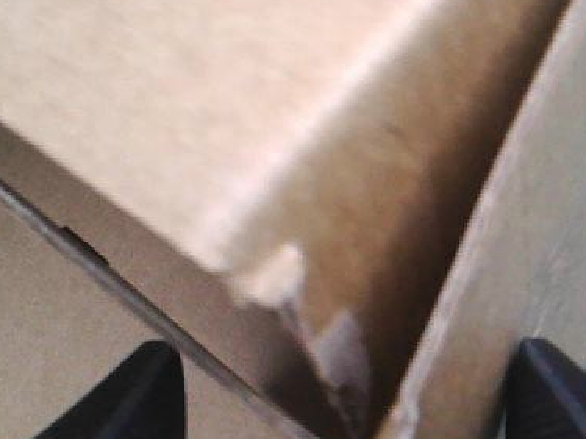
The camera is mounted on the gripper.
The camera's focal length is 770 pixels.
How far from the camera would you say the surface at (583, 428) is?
Its depth is about 9.0 centimeters.
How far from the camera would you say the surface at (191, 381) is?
Its depth is about 28.0 centimeters.
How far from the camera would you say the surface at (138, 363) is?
Its depth is about 11.0 centimeters.
